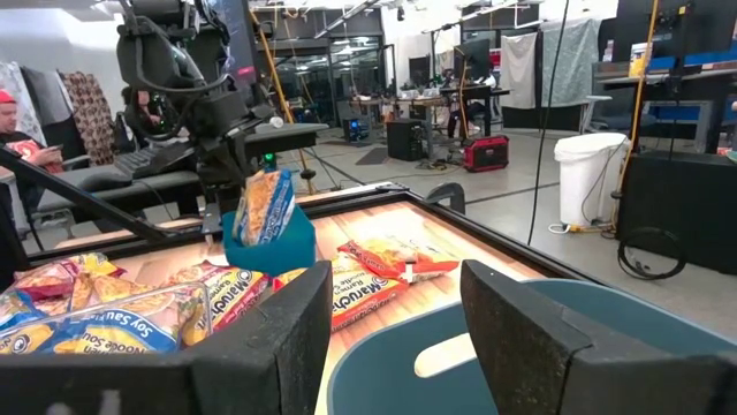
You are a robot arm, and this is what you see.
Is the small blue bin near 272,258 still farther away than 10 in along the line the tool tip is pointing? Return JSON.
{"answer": true}
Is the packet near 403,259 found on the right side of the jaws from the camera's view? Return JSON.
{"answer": true}
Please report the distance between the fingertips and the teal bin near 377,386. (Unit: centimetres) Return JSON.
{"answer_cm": 13.2}
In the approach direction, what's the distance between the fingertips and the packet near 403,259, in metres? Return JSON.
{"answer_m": 0.329}
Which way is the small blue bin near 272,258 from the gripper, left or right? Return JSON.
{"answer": "left"}
